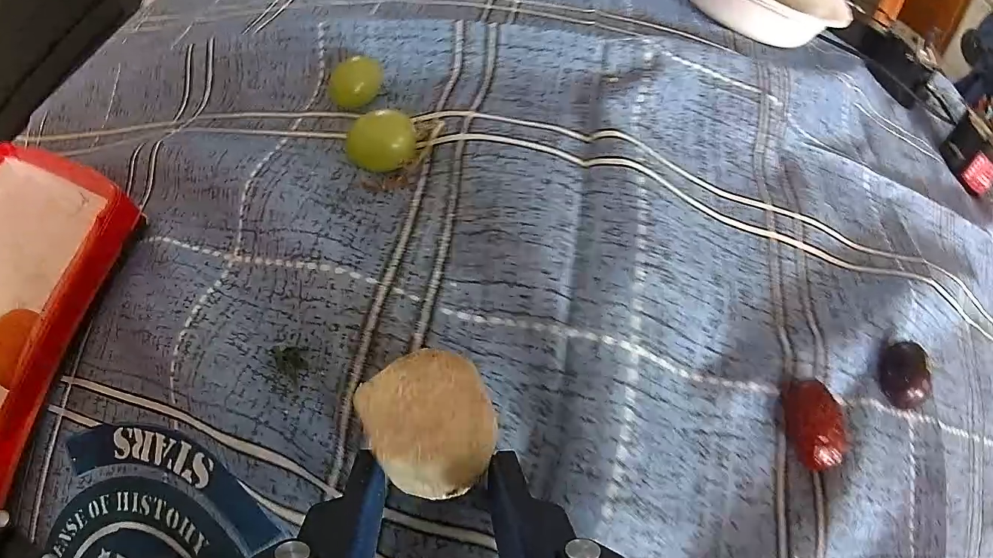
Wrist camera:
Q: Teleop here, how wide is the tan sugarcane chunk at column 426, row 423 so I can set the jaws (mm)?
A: 30 mm
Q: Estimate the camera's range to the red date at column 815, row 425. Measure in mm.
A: 113 mm
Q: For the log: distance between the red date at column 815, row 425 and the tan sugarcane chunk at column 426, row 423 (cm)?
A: 13 cm
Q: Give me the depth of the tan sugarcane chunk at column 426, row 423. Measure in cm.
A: 10 cm
